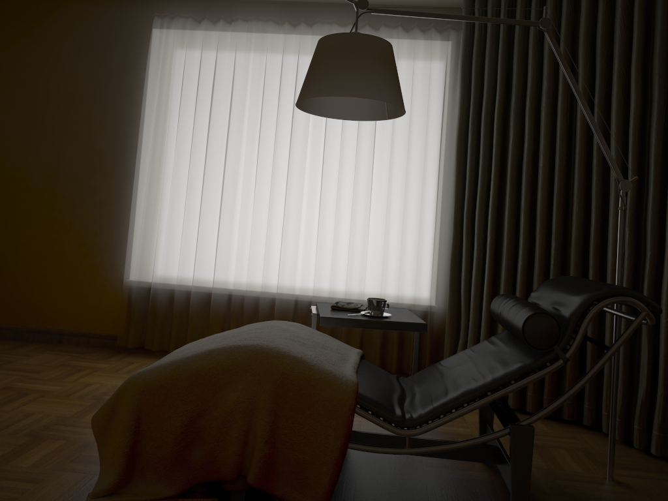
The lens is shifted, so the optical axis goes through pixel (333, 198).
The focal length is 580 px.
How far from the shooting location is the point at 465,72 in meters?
3.62

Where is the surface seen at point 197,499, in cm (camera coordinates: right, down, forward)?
(-41, 90, 173)

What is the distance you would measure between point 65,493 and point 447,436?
1617 mm

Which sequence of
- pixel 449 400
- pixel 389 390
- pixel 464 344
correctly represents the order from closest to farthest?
1. pixel 449 400
2. pixel 389 390
3. pixel 464 344

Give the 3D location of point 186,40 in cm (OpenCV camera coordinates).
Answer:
(-101, -108, 393)

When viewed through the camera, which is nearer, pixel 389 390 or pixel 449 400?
pixel 449 400

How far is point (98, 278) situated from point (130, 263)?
0.29 m

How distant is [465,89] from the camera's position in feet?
11.9

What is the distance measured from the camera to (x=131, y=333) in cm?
381

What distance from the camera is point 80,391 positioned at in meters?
2.94

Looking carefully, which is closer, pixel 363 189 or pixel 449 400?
pixel 449 400

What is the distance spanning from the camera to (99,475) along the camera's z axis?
6.21 feet

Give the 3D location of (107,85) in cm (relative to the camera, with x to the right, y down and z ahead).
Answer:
(-160, -79, 406)

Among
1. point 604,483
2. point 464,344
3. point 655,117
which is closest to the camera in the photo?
point 604,483

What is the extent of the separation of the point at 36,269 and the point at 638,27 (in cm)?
400

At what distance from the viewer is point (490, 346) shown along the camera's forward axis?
2261 mm

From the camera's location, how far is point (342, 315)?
271cm

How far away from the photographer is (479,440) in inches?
72.8

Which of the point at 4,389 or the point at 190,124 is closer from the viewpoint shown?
the point at 4,389

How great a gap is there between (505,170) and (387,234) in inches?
32.9

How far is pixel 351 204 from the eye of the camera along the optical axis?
149 inches

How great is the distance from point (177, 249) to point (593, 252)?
255 centimetres

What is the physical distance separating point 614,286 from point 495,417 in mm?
1437
